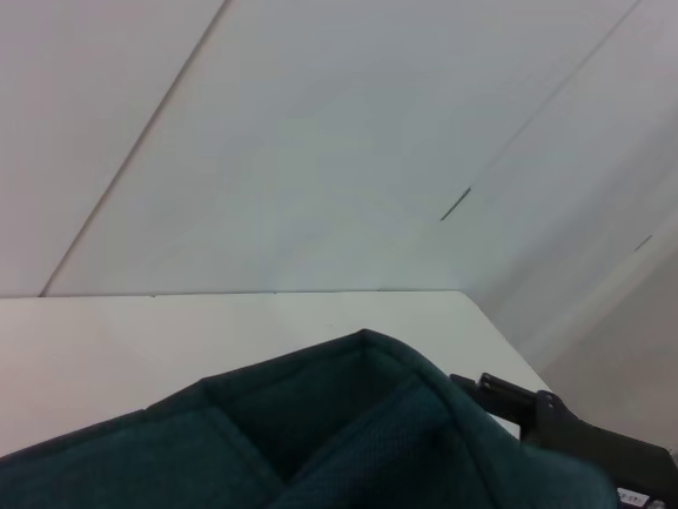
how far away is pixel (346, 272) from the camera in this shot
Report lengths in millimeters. 686mm.
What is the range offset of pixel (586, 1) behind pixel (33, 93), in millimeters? 228mm.
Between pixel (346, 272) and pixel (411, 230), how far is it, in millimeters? 78mm.
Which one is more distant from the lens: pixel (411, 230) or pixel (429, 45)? Pixel (411, 230).
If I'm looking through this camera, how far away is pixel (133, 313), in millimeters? 495mm.
